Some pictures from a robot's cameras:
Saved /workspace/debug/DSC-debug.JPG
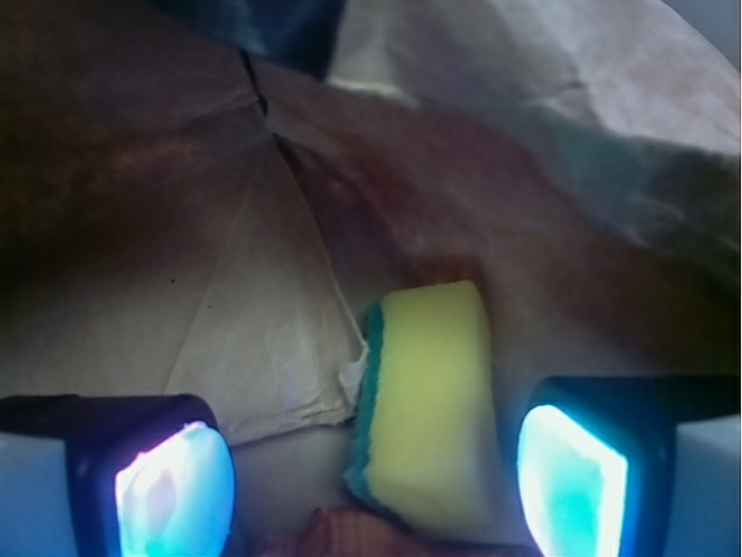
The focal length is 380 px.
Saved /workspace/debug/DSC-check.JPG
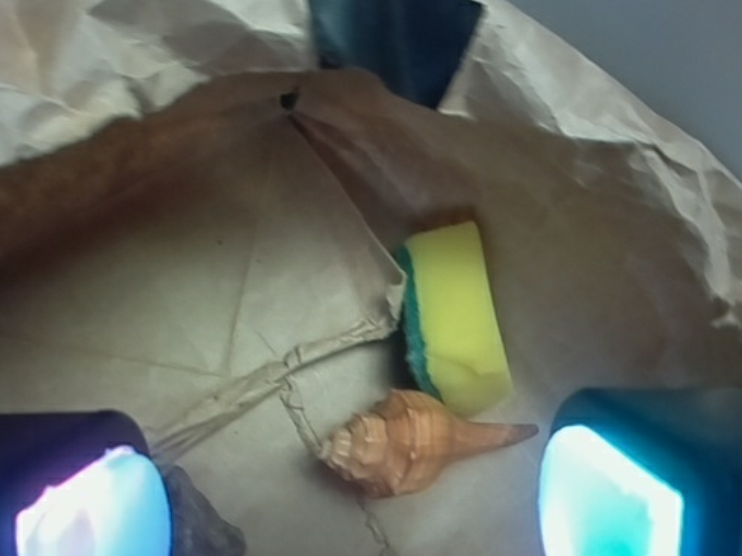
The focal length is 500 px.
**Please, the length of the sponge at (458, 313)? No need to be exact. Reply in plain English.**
It measures roughly 64mm.

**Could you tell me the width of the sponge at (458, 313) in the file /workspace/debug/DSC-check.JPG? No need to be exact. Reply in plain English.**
Somewhere near 29mm.

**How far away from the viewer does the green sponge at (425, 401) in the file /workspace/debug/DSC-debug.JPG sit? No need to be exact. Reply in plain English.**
Looks like 85mm.

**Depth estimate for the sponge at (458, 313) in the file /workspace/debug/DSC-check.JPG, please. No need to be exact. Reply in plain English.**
About 157mm from the camera.

